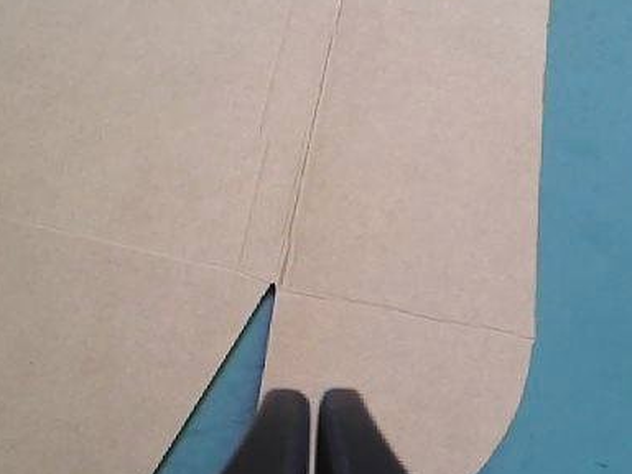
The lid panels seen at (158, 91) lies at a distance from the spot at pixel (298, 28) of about 7 cm.
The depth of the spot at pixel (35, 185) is 31 cm.
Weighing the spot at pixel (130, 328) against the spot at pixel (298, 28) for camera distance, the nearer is the spot at pixel (130, 328).
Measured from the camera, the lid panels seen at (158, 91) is 34 cm away.
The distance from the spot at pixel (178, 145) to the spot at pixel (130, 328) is 8 cm.
